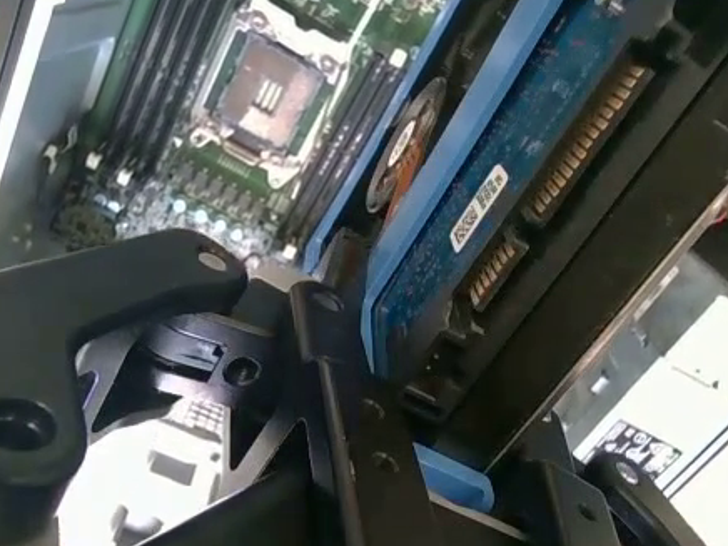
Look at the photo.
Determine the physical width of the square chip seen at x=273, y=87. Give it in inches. 1.9
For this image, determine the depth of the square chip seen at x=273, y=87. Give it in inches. 16.4
